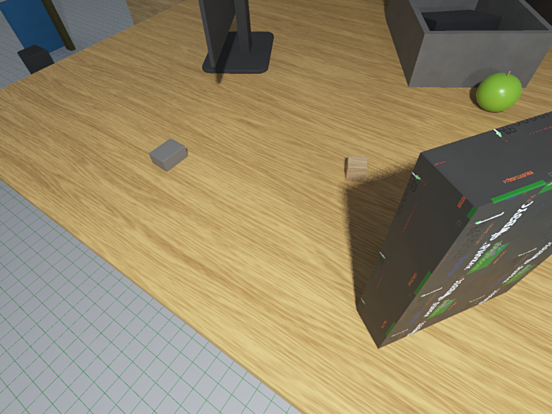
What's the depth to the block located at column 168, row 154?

60.6 centimeters

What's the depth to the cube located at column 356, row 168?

56.2 centimeters

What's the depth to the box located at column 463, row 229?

20.7 centimeters

